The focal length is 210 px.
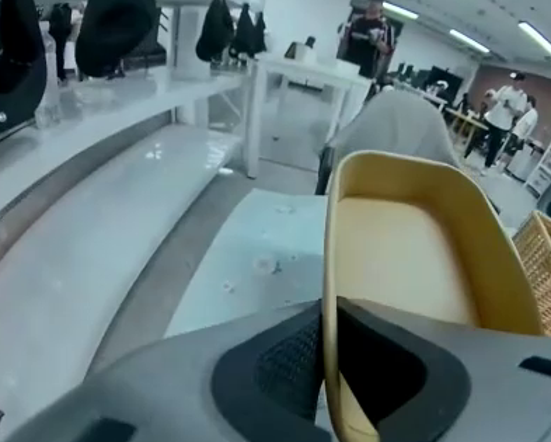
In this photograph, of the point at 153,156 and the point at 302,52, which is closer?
the point at 302,52

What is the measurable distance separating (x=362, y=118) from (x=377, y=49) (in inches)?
69.39

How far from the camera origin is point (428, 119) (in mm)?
512

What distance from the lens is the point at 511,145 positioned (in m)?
2.246

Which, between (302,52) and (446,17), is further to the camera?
(446,17)

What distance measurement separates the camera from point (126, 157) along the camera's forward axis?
1073mm

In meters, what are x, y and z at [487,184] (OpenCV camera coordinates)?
(2.884, -0.434, 1.991)

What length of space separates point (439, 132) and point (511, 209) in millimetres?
2581

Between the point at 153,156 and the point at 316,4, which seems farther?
the point at 316,4

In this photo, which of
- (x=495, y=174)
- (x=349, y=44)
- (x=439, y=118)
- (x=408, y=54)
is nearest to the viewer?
(x=439, y=118)

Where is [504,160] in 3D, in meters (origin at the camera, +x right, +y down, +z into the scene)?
(4.358, -1.071, 2.511)

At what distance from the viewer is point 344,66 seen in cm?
109.1

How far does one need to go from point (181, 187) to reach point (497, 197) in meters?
3.290

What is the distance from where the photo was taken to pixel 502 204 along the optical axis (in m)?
1.669

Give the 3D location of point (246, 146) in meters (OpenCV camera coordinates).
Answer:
(-0.217, -0.512, 1.441)

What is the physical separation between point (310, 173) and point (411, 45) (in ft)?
17.451

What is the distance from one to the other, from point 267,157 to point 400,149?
3.800ft

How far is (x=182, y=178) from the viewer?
103.1 centimetres

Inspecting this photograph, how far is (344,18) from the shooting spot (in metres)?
2.972

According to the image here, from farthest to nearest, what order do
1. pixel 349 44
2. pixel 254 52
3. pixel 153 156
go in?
pixel 349 44, pixel 153 156, pixel 254 52

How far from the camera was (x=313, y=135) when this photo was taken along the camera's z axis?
2086 mm

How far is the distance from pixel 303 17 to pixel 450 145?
4.603 meters

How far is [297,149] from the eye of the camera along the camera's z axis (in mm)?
1801
